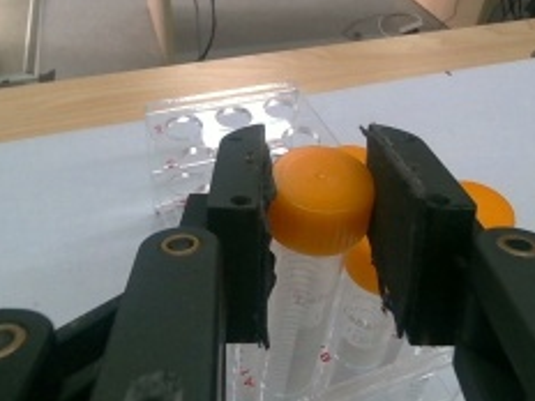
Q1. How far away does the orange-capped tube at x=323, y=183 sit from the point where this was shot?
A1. approx. 4.0 inches

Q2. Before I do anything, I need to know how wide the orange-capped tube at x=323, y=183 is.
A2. approx. 0.7 inches

